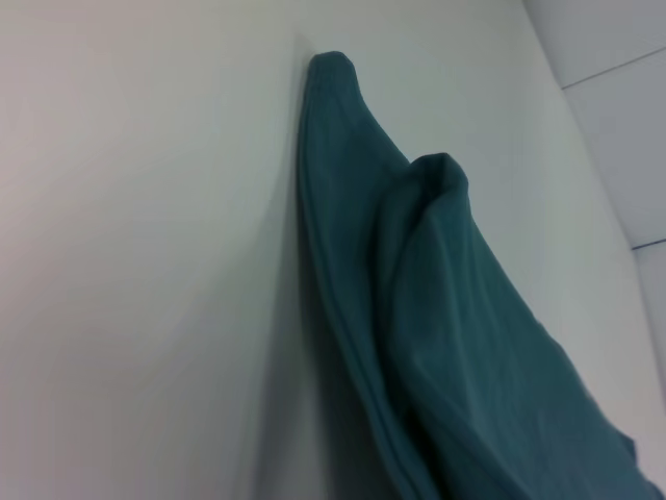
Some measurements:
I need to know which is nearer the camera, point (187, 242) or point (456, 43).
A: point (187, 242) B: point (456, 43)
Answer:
A
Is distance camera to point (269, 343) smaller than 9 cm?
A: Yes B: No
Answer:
B
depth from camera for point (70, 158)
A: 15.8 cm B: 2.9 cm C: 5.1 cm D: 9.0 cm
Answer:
A
